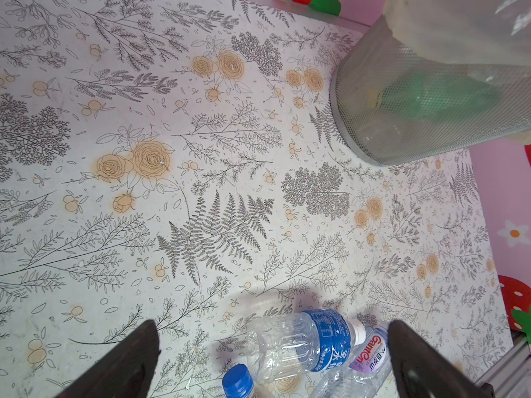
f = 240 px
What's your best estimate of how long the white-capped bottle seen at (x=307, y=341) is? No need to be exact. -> 156 mm
